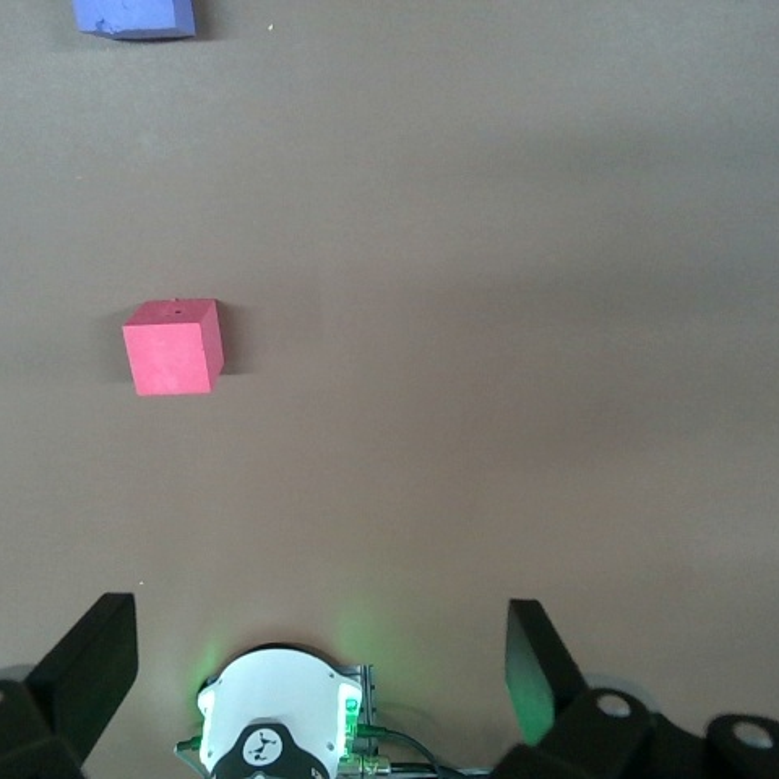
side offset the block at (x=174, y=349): Left 0.13 metres.
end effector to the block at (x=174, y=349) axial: 0.33 metres.
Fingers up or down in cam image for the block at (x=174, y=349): Up.
